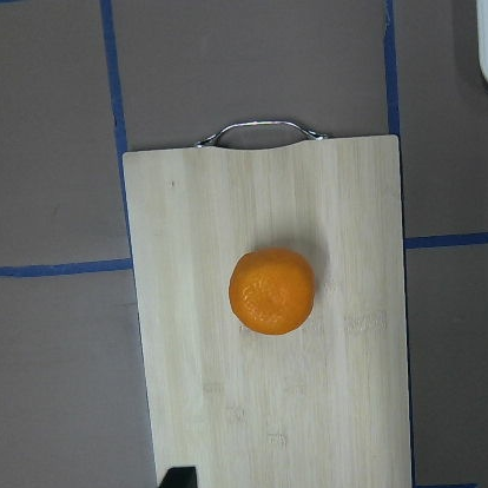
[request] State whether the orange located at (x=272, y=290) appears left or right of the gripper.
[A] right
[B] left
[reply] B
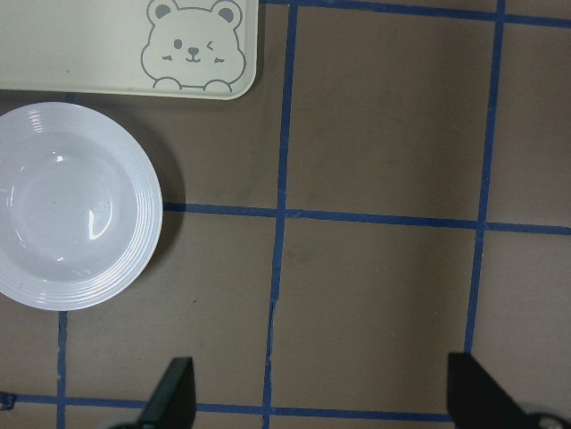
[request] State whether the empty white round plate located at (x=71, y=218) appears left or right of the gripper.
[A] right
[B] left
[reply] B
